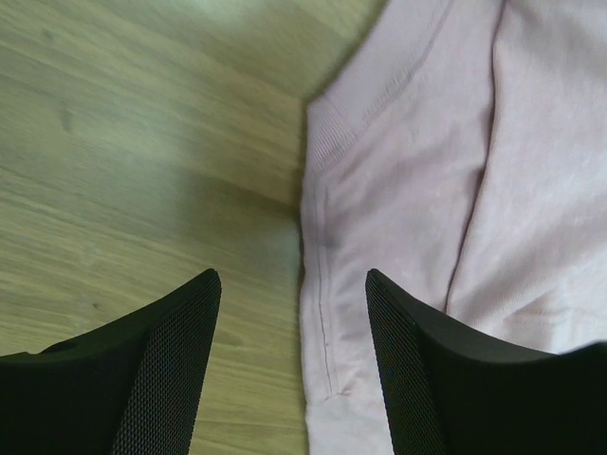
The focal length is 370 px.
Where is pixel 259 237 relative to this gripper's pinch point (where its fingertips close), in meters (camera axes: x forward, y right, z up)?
(0.019, -0.015, 0.014)

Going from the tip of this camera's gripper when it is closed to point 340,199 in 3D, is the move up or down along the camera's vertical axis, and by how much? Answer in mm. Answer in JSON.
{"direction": "up", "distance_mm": 31}

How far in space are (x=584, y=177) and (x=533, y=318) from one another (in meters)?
0.08

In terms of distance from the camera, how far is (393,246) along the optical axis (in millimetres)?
178

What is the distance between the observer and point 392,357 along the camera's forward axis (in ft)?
0.36

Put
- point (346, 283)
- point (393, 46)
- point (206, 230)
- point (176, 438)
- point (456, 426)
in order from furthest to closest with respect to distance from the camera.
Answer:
point (346, 283)
point (206, 230)
point (393, 46)
point (176, 438)
point (456, 426)

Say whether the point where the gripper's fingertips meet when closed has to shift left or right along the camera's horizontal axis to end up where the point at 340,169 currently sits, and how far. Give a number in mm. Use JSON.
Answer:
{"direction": "right", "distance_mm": 21}

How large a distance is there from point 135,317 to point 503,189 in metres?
0.16

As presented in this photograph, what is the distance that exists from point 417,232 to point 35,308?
182 mm

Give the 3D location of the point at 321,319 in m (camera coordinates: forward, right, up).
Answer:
(0.194, 0.008, -0.045)

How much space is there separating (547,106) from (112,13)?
0.17m

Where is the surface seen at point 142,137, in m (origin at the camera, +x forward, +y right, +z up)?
(0.143, -0.063, 0.037)

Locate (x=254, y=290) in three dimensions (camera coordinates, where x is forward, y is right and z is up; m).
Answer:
(0.181, -0.025, -0.028)

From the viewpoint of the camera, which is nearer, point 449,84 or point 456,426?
point 456,426

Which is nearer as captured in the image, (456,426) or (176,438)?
(456,426)

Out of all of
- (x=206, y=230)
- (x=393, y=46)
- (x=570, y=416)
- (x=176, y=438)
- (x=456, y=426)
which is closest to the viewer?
(x=570, y=416)

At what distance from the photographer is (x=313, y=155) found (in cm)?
15.3

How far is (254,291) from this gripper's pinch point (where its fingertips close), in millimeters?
39

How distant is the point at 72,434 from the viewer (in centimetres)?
6.2

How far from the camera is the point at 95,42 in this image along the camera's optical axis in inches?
4.99

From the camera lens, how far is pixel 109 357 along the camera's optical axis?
69 millimetres

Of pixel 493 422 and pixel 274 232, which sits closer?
pixel 493 422

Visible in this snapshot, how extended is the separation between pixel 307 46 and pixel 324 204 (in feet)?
0.21

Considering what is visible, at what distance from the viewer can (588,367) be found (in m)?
0.04

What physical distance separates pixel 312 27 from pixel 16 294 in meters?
0.17

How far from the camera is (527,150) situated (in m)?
0.16

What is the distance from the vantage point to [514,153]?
6.38 inches
